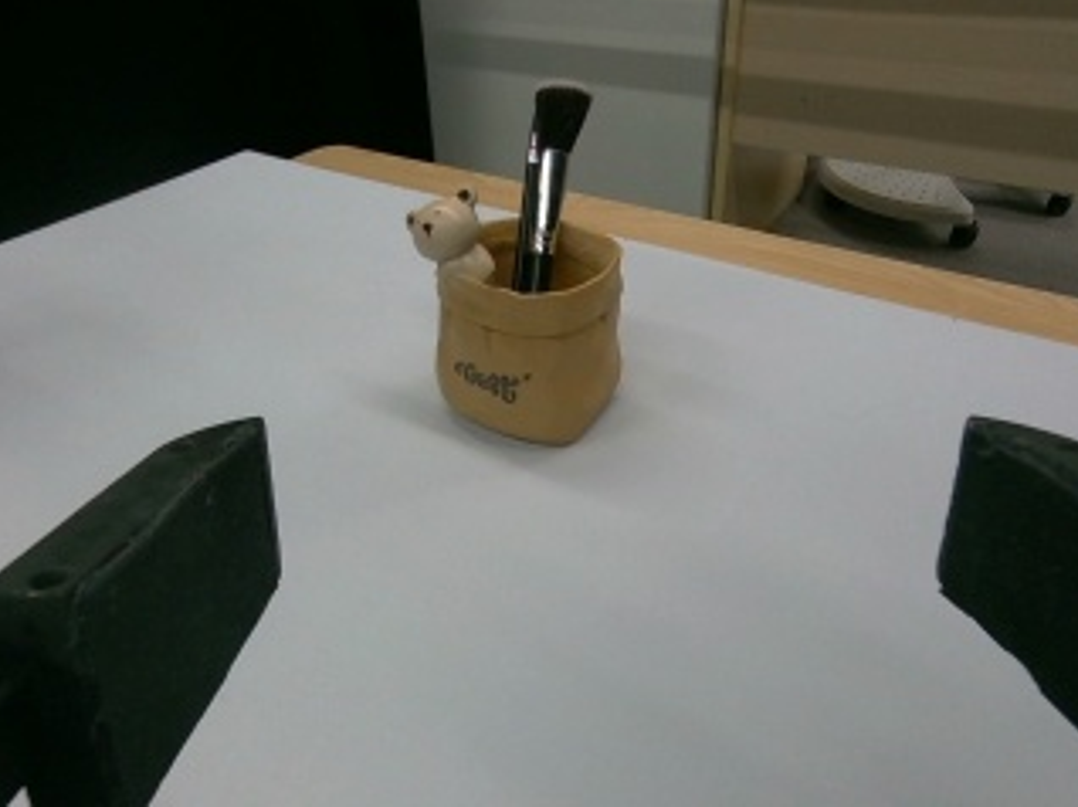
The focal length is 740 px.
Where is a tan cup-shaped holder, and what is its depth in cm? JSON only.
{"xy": [530, 354], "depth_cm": 29.6}
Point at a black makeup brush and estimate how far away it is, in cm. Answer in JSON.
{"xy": [564, 100], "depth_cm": 31.8}
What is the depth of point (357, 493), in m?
0.308
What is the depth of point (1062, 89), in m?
1.170
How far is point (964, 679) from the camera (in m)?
0.226
